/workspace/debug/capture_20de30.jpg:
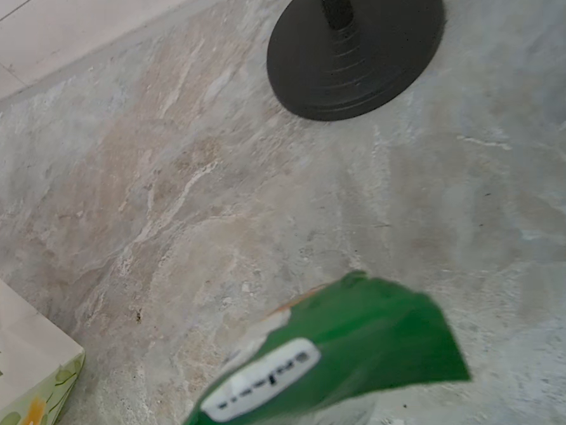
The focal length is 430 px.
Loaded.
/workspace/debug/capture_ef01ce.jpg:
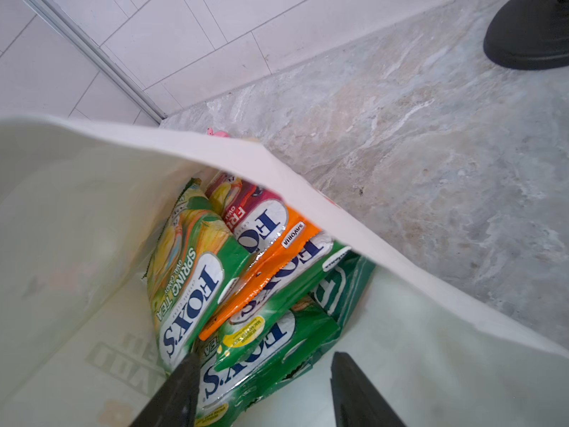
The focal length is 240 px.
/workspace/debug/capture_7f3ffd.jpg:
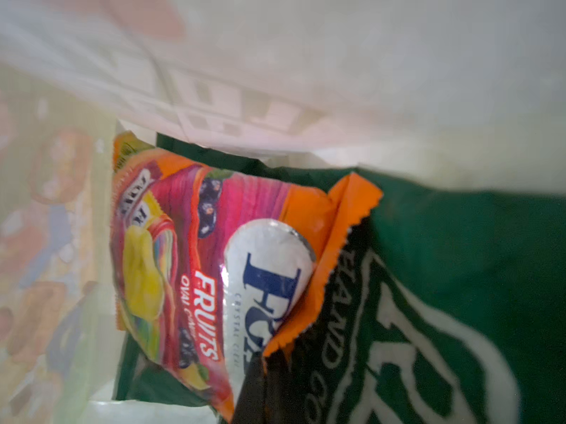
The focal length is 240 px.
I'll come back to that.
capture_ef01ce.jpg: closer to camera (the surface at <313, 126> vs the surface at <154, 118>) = The surface at <313, 126>
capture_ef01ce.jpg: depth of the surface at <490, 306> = 19.7 cm
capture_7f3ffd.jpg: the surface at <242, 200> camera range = 10.4 cm
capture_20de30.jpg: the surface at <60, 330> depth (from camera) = 32.4 cm
